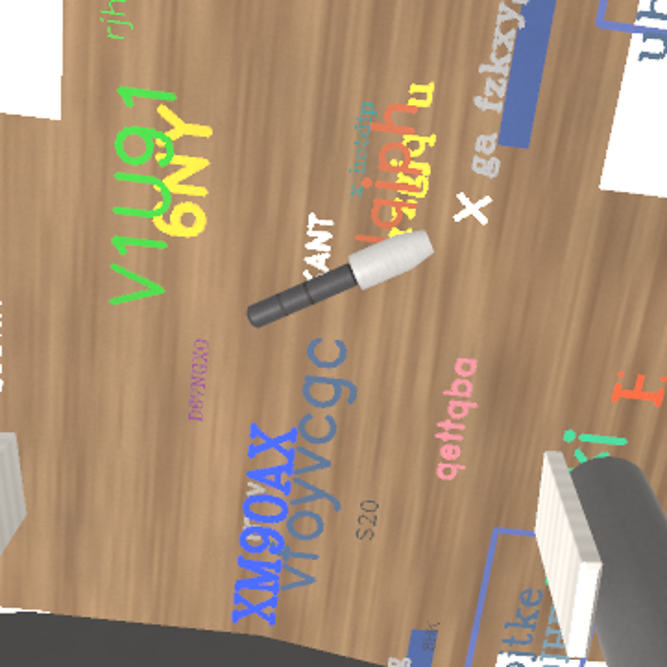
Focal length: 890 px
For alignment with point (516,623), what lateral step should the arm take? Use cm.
Roughly 5.4 centimetres to the right for point (516,623).
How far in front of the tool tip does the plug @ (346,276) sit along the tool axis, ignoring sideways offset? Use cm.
12.1 centimetres forward.
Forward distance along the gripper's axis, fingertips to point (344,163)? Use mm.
Point (344,163): 130 millimetres.
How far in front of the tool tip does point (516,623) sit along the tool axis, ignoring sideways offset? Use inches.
4.9 inches from the fingertips.
